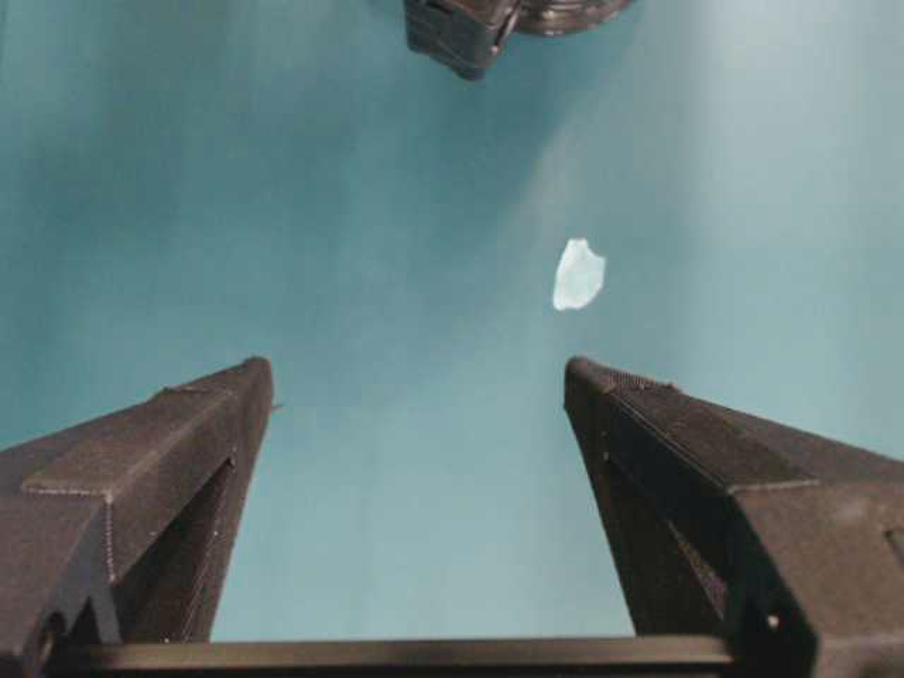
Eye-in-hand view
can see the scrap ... Yes
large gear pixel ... Not in frame
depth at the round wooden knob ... Not visible
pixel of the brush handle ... Brush handle not visible
